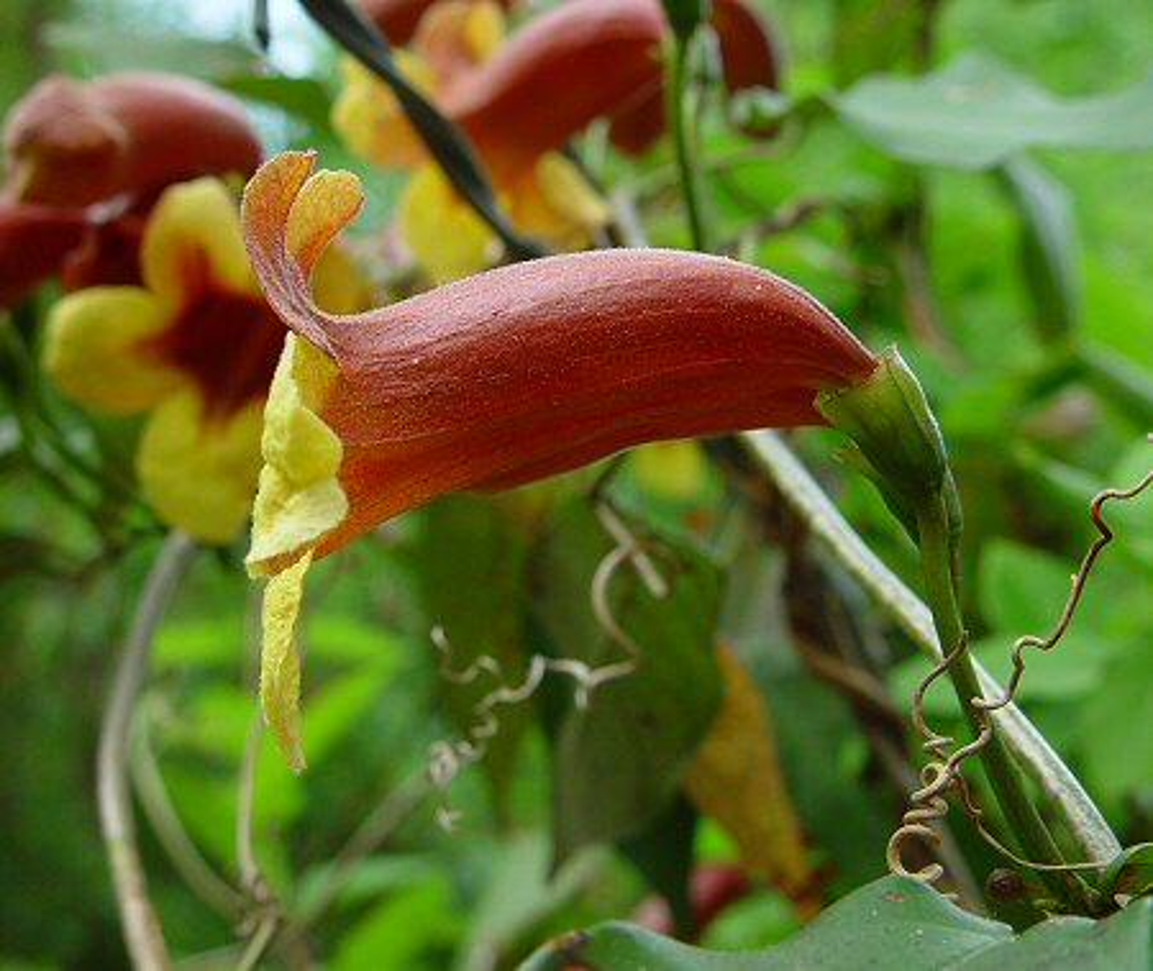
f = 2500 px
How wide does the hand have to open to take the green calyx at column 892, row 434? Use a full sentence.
The green calyx at column 892, row 434 measures 7 millimetres across.

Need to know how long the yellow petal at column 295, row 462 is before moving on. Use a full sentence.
The estimated length of the yellow petal at column 295, row 462 is 16 millimetres.

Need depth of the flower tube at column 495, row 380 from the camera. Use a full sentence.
The distance from the camera to the flower tube at column 495, row 380 is 188 millimetres.

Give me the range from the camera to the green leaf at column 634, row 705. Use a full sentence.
Relative to the camera, the green leaf at column 634, row 705 sits at a depth of 280 millimetres.

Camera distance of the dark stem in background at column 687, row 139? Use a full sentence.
The camera depth at the dark stem in background at column 687, row 139 is 271 millimetres.

